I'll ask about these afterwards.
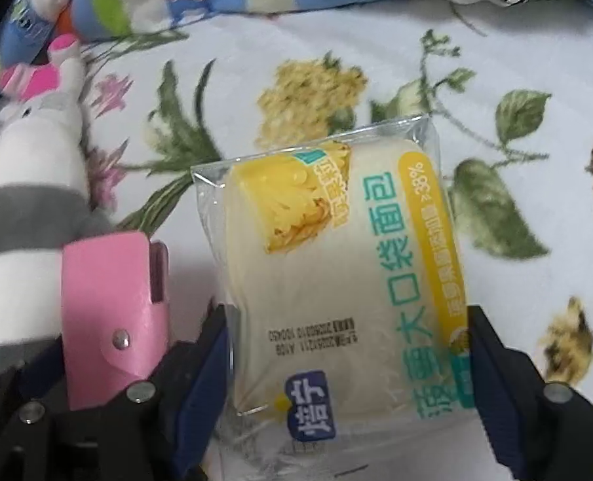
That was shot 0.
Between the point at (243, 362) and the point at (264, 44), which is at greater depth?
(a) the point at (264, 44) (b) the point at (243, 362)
(a)
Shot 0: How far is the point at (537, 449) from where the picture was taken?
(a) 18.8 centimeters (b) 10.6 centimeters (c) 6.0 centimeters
(c)
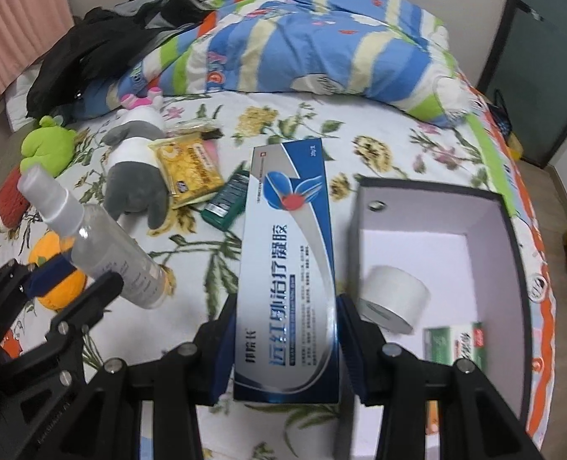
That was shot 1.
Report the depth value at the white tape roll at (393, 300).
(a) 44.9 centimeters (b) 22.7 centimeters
(b)
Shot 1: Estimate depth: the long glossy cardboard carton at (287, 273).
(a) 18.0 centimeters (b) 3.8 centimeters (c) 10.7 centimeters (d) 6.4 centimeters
(c)
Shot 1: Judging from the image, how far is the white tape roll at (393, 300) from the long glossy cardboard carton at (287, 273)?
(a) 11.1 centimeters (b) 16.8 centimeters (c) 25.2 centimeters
(b)
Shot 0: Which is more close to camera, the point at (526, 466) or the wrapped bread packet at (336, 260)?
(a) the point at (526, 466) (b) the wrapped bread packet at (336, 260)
(a)
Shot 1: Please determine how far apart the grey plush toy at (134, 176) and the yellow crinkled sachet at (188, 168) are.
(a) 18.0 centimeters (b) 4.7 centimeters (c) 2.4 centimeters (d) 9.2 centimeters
(d)
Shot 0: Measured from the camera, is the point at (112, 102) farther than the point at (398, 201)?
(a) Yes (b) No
(a)
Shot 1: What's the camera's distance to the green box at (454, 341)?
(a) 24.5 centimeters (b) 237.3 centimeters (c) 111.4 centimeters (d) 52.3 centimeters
(a)
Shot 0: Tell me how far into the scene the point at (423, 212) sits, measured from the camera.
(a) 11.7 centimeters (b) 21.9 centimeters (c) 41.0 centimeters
(a)
